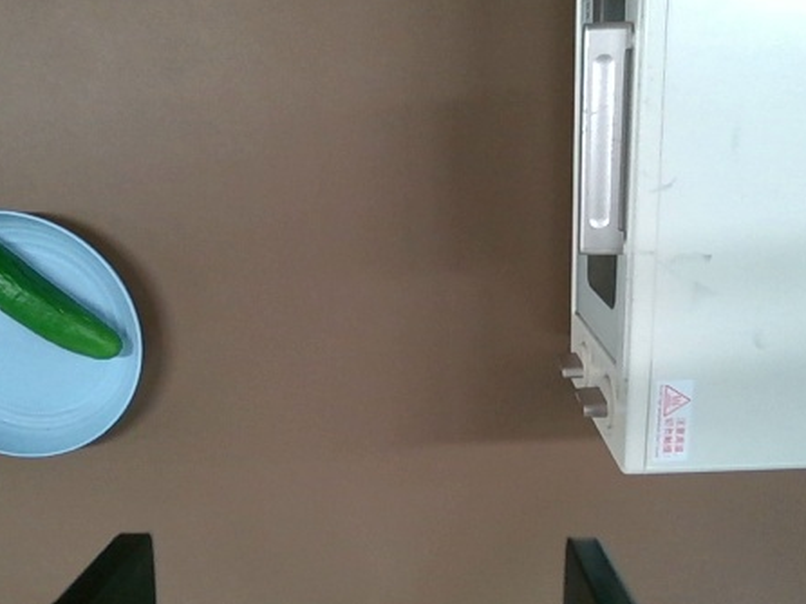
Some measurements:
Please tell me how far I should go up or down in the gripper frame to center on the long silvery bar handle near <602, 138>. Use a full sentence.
On the wrist cam picture, the long silvery bar handle near <602, 138> is away from where the fingers aim, vertically, by 0.114m up.
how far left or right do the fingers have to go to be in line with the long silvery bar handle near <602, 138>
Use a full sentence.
Relative to the jaws, the side-to-side position of the long silvery bar handle near <602, 138> is 0.117m to the right.
